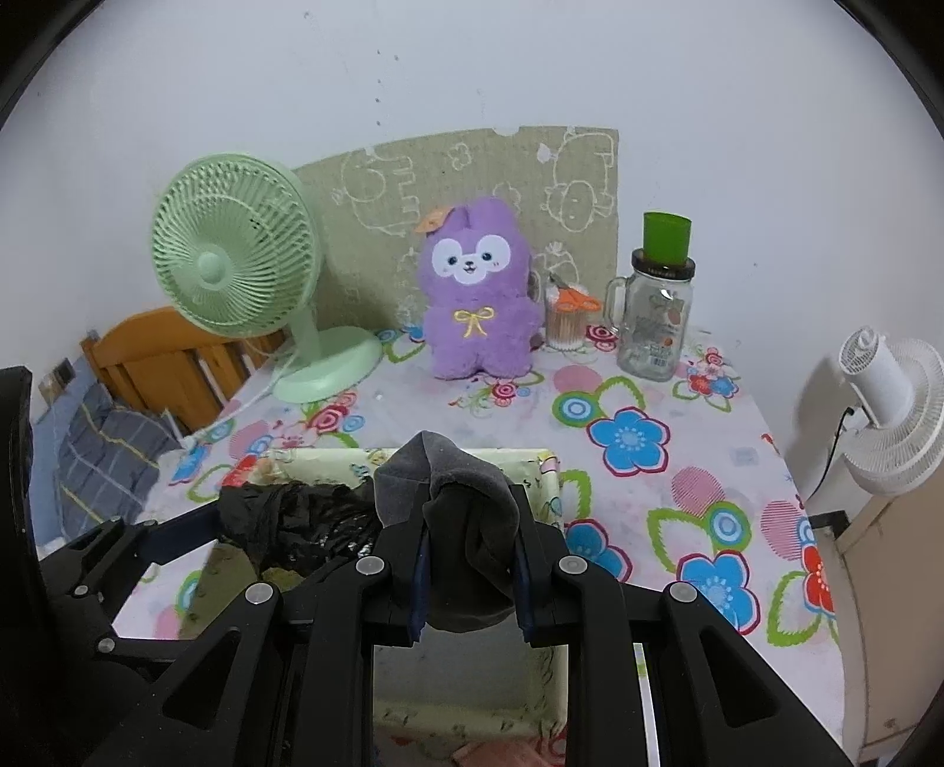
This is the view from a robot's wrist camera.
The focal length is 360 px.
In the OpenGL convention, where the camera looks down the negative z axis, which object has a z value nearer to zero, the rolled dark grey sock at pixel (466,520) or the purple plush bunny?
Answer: the rolled dark grey sock
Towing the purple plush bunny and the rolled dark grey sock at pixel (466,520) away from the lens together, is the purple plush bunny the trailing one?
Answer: no
